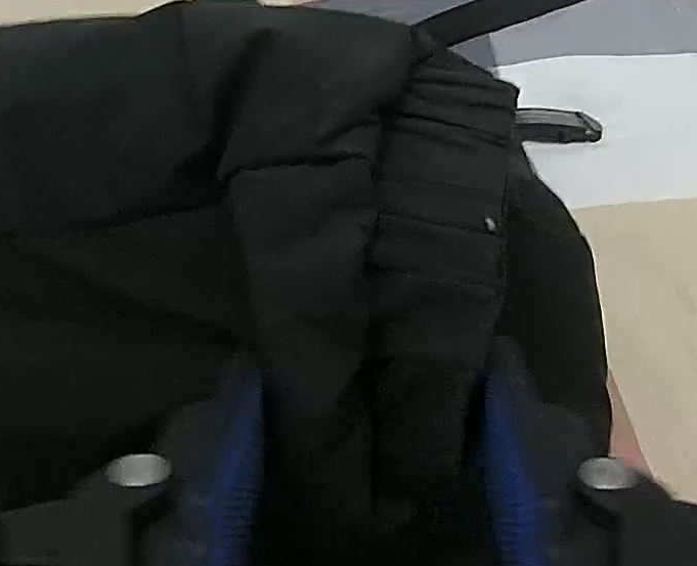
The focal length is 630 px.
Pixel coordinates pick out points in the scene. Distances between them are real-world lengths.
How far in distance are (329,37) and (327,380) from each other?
0.246ft

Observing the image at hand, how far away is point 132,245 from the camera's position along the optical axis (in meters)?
0.132

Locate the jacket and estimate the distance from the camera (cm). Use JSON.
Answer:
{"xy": [71, 233], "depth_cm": 13.2}

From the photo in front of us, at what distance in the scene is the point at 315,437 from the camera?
10.7cm

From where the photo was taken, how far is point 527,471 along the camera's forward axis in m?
0.080

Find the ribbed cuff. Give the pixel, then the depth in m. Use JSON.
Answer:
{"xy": [439, 172], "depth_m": 0.124}

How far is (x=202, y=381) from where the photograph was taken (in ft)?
0.419

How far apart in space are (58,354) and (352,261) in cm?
6.7

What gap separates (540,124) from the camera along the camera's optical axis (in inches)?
14.87

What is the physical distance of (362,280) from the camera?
114 mm

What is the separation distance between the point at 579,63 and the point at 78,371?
419mm

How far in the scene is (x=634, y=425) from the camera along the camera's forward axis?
0.779 feet

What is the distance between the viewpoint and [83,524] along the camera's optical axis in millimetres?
67

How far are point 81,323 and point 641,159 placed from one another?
332 millimetres

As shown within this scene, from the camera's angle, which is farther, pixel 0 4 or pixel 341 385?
pixel 0 4

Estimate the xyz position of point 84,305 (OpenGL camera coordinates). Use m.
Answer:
(-0.058, -0.006, -0.130)

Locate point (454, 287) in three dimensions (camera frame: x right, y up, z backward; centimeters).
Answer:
(1.9, -0.1, -11.4)

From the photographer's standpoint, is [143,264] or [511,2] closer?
[143,264]
